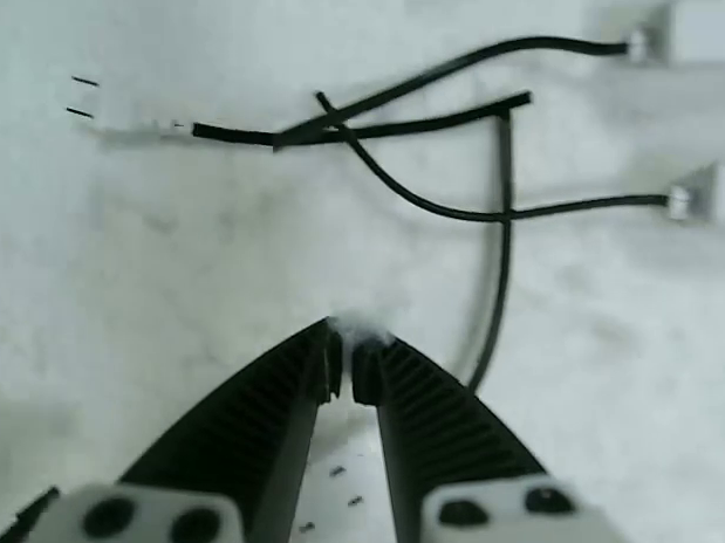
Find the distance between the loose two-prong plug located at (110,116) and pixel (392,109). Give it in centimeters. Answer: 11.5 cm.
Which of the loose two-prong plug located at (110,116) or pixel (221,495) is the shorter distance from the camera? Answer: Pixel (221,495).
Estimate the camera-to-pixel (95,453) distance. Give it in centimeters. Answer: 23.7 cm.
